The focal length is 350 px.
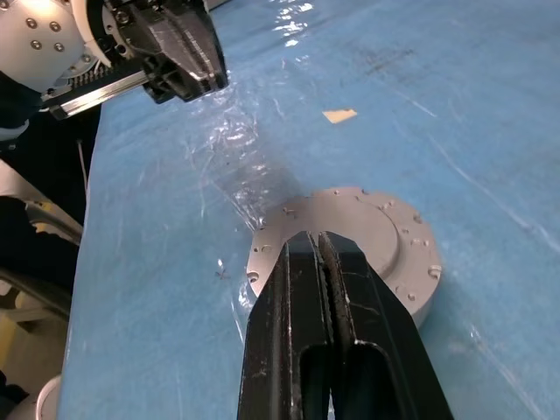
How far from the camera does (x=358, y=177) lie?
26.4 cm

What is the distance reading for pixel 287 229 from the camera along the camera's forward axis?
0.574 feet

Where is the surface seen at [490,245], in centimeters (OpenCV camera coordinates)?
(12.0, 1.8, 19.3)

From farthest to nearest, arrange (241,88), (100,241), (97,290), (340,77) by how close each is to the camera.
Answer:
(241,88)
(340,77)
(100,241)
(97,290)

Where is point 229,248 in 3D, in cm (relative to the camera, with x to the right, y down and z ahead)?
(-3.4, 2.7, 25.9)

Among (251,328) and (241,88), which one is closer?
(251,328)

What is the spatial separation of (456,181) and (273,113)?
0.21 meters

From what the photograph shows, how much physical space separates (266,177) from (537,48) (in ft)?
0.87

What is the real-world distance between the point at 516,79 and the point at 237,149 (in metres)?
0.25

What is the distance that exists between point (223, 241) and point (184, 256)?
3.3cm

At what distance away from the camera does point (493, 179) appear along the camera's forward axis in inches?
8.69

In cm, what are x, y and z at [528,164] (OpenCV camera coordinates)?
(16.2, -3.1, 22.0)

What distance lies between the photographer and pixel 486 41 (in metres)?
0.34

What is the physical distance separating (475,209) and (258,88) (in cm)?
29.5

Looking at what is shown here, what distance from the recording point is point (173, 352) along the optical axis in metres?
0.22

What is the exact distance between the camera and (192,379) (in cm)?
20.0

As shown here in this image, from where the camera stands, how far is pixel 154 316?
9.42 inches

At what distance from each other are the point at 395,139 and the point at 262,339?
0.823 ft

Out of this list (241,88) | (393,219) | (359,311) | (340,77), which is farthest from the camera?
(241,88)

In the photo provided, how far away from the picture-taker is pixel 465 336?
6.55 inches

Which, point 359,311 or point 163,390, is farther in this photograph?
point 163,390

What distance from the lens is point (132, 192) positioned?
0.36m
